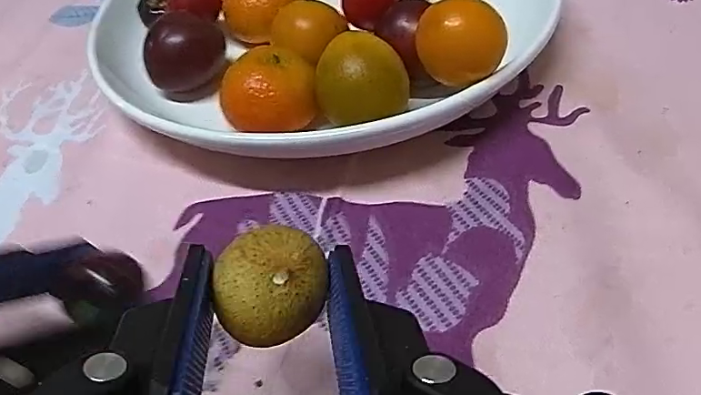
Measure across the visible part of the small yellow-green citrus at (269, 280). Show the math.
Physical size ≈ 2.6 cm
Endpoints: (265, 224), (274, 346)
Size in the image = √((274 − 265)² + (346 − 224)²) = 122 px
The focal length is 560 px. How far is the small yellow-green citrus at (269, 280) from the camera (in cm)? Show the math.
Distance from the camera = focal length × physical size / size in the image = 560 × 2.6 / 122 = 11.9 cm
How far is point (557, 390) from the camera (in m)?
0.144
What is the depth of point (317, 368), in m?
0.171
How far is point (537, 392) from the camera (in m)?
0.145
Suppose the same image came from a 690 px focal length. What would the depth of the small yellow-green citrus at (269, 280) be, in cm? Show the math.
Distance from the camera = focal length × physical size / size in the image = 690 × 2.6 / 122 = 14.7 cm
